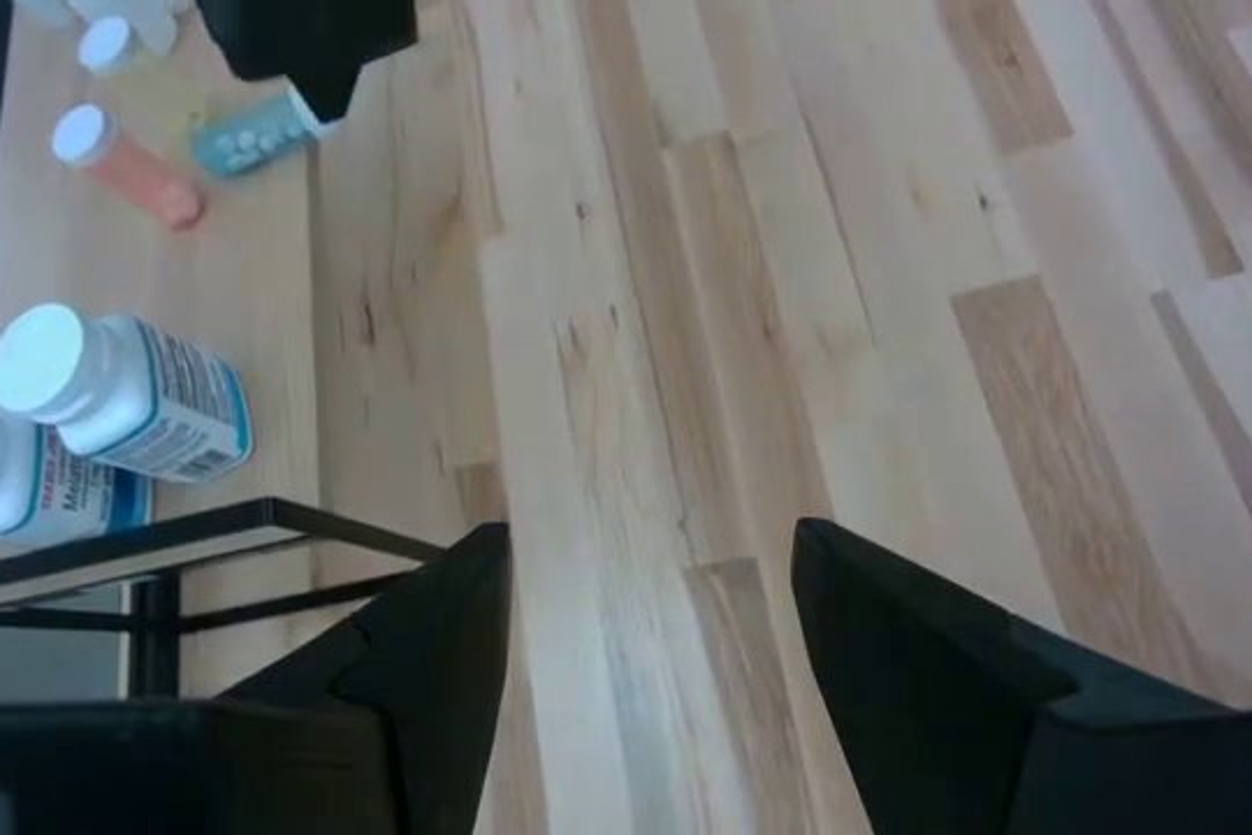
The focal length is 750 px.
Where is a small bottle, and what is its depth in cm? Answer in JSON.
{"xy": [93, 147], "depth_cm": 30.9}
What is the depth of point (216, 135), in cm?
35.9
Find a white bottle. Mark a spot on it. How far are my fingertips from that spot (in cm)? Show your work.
Where the fingertips would meet: pixel (651, 556), depth ≈ 11.0 cm
White bottle: pixel (140, 397), depth ≈ 26.2 cm
Forward = object depth - fingertip depth = 26.2 - 11.0 = 15.2 cm
Right of the fingertips ≈ -16.5 cm
Down from the fingertips ≈ -2.9 cm
Distance = √(forward² + right² + down²) = √(15.2² + (-16.5)² + (-2.9)²) = 22.6 cm
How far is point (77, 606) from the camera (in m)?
0.428
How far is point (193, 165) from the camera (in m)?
0.374
